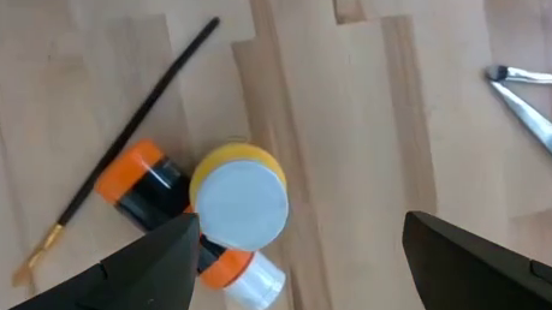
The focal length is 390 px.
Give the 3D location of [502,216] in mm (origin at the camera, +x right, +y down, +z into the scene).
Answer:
(137, 38, 236)

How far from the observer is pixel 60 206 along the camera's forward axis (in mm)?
200

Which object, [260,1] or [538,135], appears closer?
[260,1]

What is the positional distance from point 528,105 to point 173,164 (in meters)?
0.205

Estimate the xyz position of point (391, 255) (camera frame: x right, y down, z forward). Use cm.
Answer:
(6.8, 5.9, 22.8)

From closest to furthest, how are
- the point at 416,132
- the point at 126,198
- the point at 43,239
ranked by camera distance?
the point at 126,198
the point at 43,239
the point at 416,132

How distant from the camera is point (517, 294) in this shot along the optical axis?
0.065m

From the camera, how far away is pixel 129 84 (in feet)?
0.657

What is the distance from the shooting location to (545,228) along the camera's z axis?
241 mm

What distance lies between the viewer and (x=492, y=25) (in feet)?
0.740

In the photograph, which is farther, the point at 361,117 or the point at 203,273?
the point at 361,117

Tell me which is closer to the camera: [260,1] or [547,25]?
[260,1]

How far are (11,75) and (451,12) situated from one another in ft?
0.765

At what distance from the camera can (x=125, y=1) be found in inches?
7.74

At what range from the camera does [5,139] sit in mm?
193

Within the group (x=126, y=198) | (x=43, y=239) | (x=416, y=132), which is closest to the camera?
(x=126, y=198)

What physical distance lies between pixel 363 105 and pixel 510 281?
16.0 centimetres

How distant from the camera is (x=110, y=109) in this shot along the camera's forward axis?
200 mm

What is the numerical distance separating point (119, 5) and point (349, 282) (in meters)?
0.194

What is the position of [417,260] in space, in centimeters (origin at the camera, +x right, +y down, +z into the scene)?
(3.6, 2.7, 9.9)

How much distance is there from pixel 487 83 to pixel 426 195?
7.4 centimetres

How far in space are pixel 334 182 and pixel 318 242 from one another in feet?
0.116

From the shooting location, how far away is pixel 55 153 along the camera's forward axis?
0.197 metres
